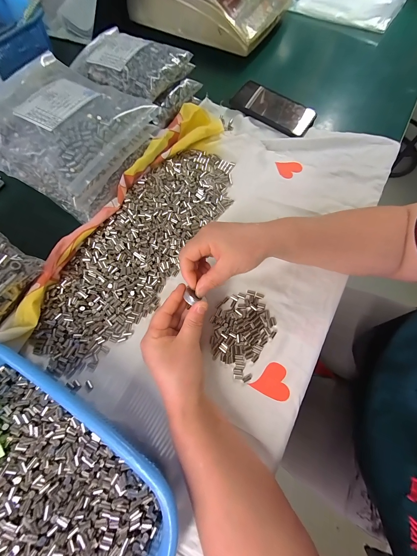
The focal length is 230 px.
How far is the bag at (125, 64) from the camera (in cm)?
38.4
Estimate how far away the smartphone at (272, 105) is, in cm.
45.0
